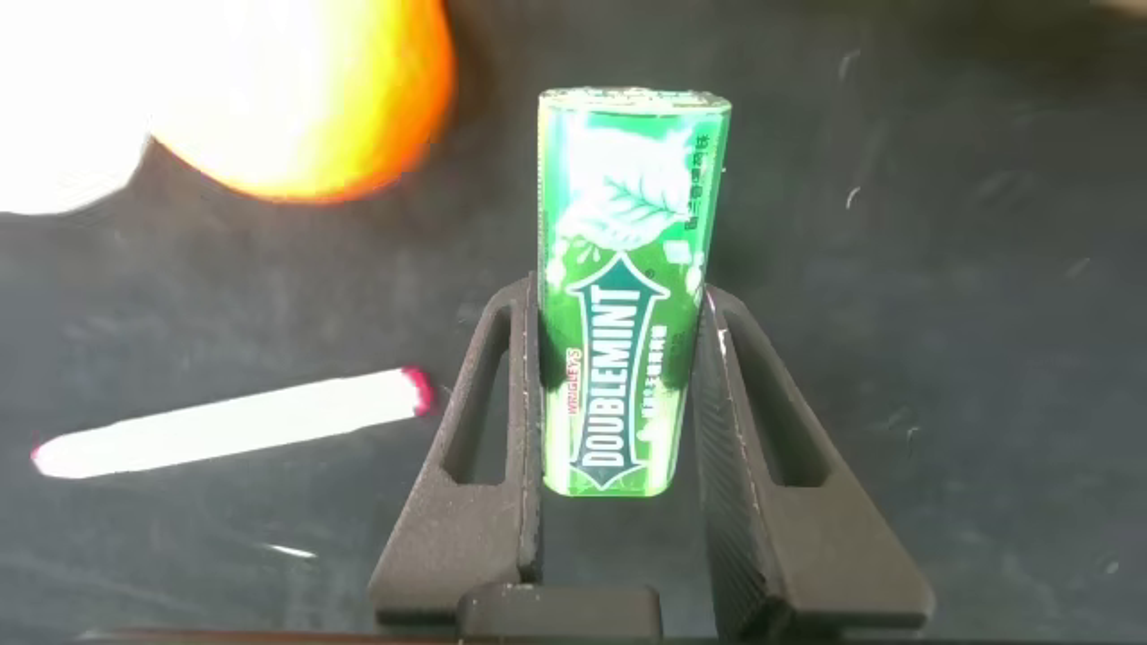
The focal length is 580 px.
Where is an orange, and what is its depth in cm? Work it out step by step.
Pixel: (305, 83)
Edges: (155, 101), (448, 101)
Size in pixels = 448 - 155 = 293 px
Real size ≈ 6.3 cm
Depth = focal length * real size / size in pixels = 580 * 6.3 / 293 = 12.5 cm
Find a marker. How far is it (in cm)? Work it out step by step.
Pixel: (336, 405)
Edges: (227, 400), (238, 452)
Size in pixels = sqrt((238 - 227)^2 + (452 - 400)^2) = 53 px
Real size ≈ 2.0 cm
Depth = focal length * real size / size in pixels = 580 * 2.0 / 53 = 21.9 cm
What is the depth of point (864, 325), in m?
0.195
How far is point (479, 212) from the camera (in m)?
0.188
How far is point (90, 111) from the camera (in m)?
0.177
